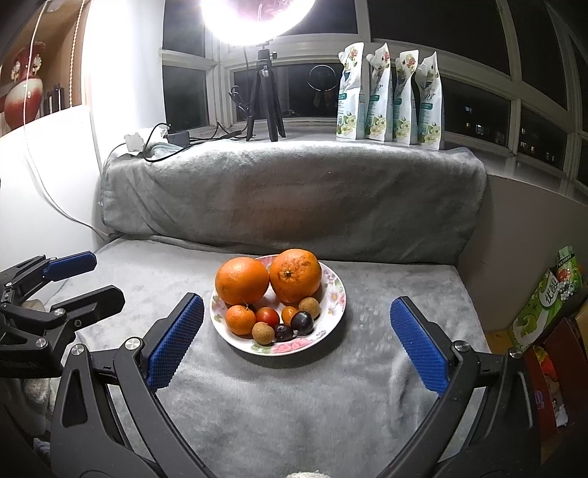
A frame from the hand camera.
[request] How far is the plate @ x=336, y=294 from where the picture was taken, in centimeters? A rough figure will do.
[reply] 29 centimetres
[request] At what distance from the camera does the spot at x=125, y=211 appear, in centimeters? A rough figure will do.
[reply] 45 centimetres
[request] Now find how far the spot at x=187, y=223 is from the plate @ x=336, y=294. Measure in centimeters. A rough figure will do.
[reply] 31 centimetres
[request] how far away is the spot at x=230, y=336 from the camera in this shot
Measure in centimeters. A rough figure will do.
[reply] 23 centimetres
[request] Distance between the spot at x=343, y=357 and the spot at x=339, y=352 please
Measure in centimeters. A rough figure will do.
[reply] 1 centimetre
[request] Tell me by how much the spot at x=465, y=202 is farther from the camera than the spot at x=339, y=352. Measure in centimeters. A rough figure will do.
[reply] 5 centimetres
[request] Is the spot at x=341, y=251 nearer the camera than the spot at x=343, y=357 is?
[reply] no
